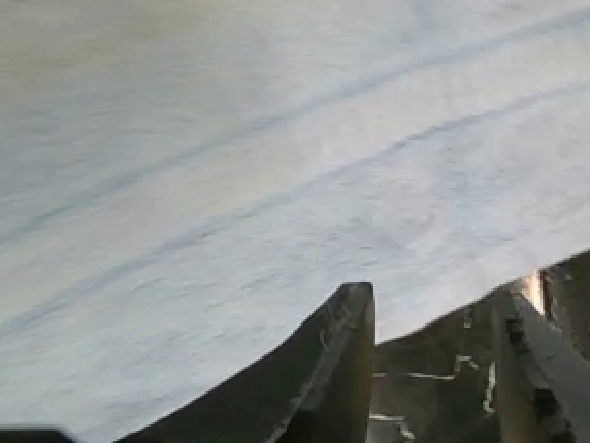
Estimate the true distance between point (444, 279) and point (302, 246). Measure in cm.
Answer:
Just about 5.2cm.
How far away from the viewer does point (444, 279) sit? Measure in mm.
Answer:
Estimated at 257mm.
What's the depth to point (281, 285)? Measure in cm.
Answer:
Its depth is about 23.9cm.
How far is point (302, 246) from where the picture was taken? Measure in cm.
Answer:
It's roughly 23.6cm from the lens.
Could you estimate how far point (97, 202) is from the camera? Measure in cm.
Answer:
Somewhere near 21.2cm.
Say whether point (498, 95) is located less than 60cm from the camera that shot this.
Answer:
Yes
